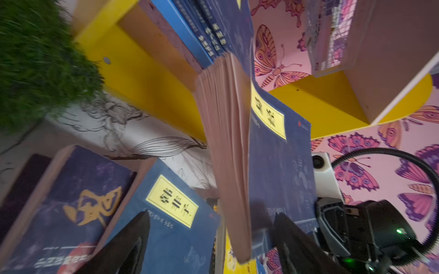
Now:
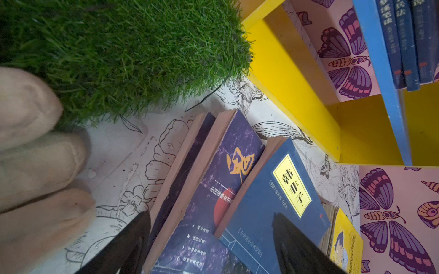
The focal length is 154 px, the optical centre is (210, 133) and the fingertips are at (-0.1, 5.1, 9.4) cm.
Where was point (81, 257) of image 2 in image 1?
out of view
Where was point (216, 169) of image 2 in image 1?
[43, 233]
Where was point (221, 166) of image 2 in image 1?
[54, 225]
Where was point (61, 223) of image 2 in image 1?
out of view
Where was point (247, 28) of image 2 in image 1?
[88, 47]
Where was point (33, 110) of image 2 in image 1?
out of view
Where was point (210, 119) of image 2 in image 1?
[39, 163]
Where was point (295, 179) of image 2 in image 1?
[176, 194]
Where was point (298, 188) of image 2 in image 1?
[181, 202]
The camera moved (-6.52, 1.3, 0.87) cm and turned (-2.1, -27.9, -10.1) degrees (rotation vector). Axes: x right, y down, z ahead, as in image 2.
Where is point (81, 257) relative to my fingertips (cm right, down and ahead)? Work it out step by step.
Match in image 1: out of view, so can't triangulate
Depth ≈ 11.1 cm
Right of the camera ≈ -9.3 cm
Down from the camera ≈ 8.4 cm
Offset = (right, down, depth) - fingertips = (-9.3, 8.4, 11.1) - (-0.1, 5.1, 9.4) = (-9.2, 3.3, 1.7) cm
Is that point where the fingertips would close? no
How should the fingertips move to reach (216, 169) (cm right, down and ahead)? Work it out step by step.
Match in image 1: (43, 233)
Lens distortion: small
Without the rotation = (43, 233) rotated by (2.1, 27.9, 10.1) degrees = (148, 182)
Parallax in x = 148 - 216 = -68 px
Pixels from centre = 148 - 210 = -62 px
Depth = (focal length × move right - pixels from centre × move ahead) / parallax = (154 × (-6.52) - (-62) × 0.87) / (-68) = (-1004.08 - (-53.94)) / (-68) = -950.14 / (-68) = 14.0 cm
Right of the camera ≈ 0.5 cm
Down from the camera ≈ 3.0 cm
Offset = (right, down, depth) - fingertips = (0.5, 3.0, 14.0) - (-0.1, 5.1, 9.4) = (0.6, -2.1, 4.6) cm
Is that point where the fingertips would close? no
